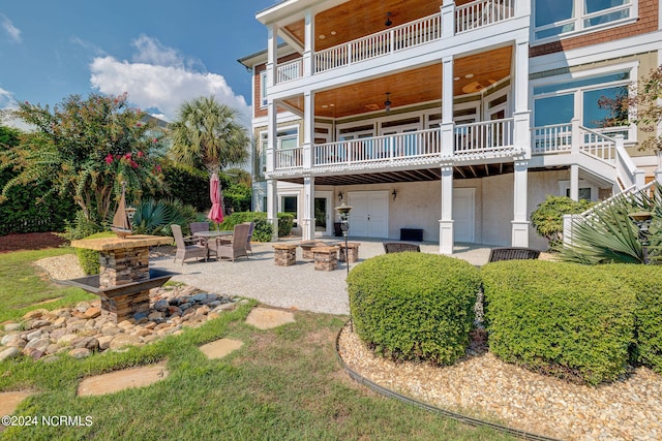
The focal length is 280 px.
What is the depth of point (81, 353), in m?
2.959
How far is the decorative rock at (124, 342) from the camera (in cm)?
325.6
